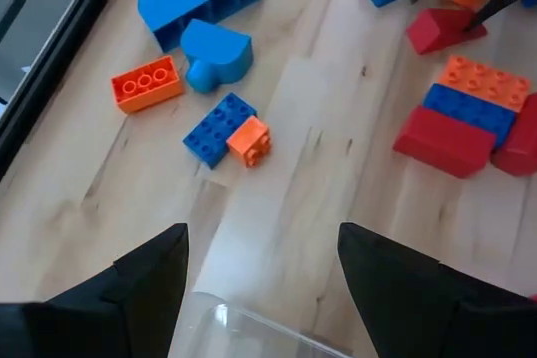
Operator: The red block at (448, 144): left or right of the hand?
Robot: right
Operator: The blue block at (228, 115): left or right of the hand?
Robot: left
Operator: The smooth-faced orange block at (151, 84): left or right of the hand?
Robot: left
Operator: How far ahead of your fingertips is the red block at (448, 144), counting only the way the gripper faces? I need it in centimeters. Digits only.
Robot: 14.2
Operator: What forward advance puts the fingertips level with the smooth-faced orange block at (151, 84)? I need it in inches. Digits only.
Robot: 8.9
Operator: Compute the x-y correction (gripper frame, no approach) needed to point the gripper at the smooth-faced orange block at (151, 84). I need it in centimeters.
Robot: left: 8.9, then up: 3.8
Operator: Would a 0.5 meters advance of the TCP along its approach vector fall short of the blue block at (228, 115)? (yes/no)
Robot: No
